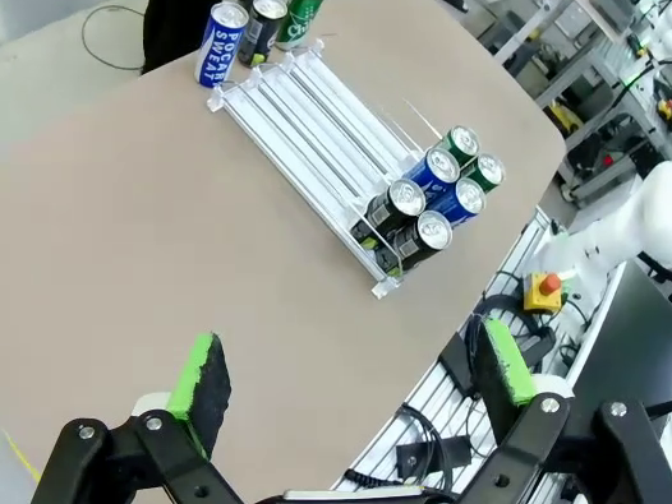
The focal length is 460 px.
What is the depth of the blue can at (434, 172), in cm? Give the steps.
Physical span ≈ 5.4 cm
Endpoints: (421, 159), (450, 188)
Span in the image = √((450 - 421)² + (188 - 159)²) = 41 px
Depth = focal length · physical span / span in the image = 460 · 5.4 / 41 = 60.6 cm
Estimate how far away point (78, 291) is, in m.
0.489
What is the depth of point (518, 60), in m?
2.153
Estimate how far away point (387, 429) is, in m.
0.726
